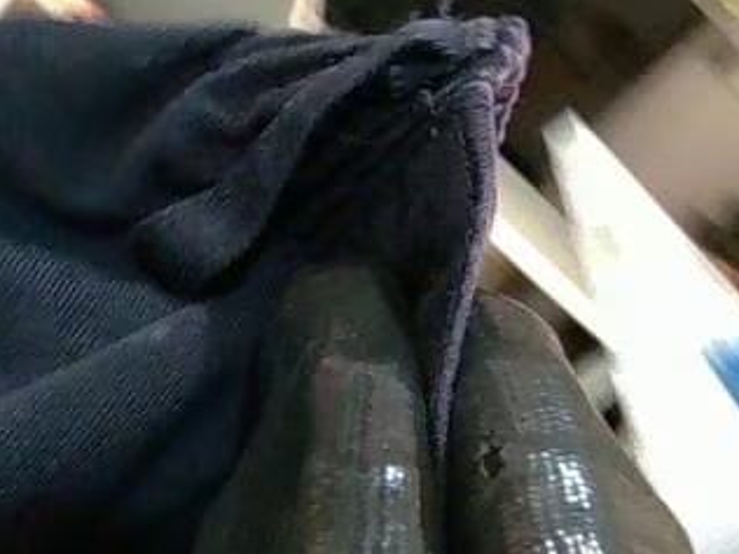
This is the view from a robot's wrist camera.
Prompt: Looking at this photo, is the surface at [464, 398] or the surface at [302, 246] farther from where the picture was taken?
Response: The surface at [302, 246], by depth.

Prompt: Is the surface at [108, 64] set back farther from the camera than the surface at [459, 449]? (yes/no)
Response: yes

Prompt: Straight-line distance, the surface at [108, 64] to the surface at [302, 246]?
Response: Best guess: 3.8 cm.

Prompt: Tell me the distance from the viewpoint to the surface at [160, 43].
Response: 11.5 cm, roughly.

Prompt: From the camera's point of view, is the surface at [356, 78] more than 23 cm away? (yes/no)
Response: no

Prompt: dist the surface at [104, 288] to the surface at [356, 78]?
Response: They're about 3.7 cm apart.

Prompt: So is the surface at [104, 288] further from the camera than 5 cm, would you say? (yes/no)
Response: yes

